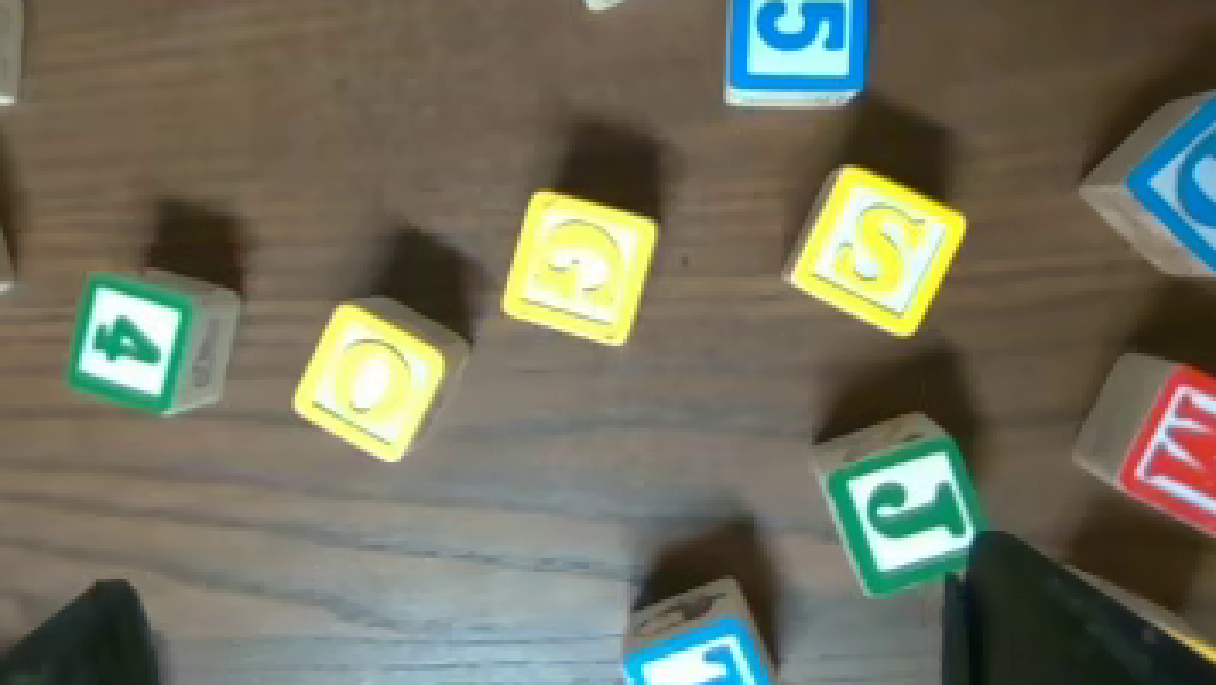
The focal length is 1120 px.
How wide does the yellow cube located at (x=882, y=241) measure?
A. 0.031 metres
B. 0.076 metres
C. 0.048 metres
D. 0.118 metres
A. 0.031 metres
